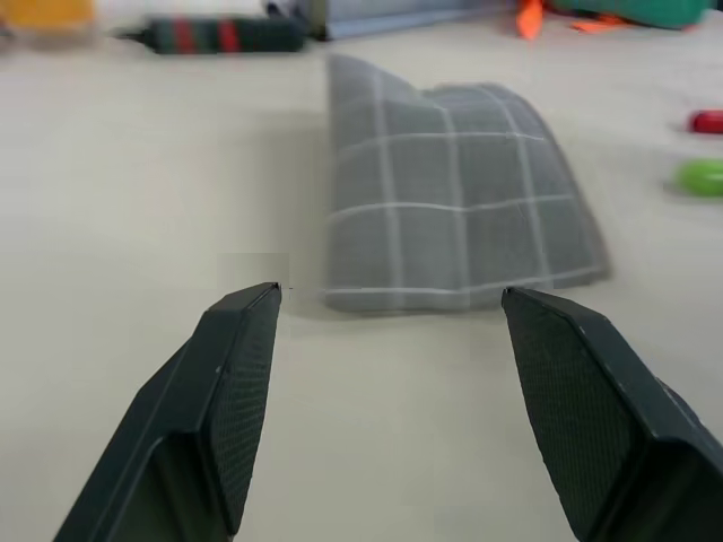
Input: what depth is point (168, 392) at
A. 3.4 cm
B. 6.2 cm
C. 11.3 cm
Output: B.
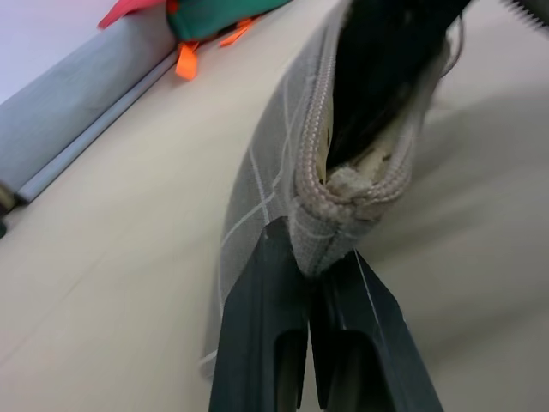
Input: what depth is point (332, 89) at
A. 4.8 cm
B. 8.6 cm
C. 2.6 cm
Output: B.
